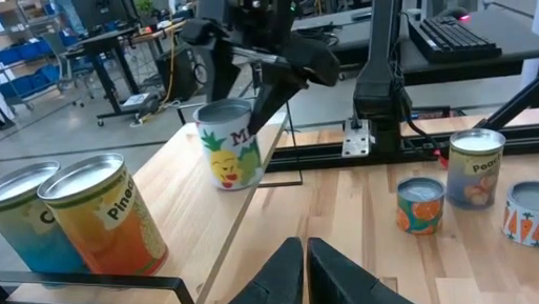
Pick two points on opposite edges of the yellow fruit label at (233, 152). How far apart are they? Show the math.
Physical size ≈ 5.4 cm
Edges: (210, 160), (257, 145)
Apparent size = √((257 - 210)² + (160 - 145)²) = 49 px
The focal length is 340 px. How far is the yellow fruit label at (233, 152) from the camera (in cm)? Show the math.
Distance from the camera = focal length × physical size / apparent size = 340 × 5.4 / 49 = 37.5 cm
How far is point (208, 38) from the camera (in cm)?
37.5
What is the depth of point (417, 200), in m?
0.45
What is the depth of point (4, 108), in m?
4.65
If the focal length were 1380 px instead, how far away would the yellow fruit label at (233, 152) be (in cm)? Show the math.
Distance from the camera = focal length × physical size / apparent size = 1380 × 5.4 / 49 = 152.1 cm
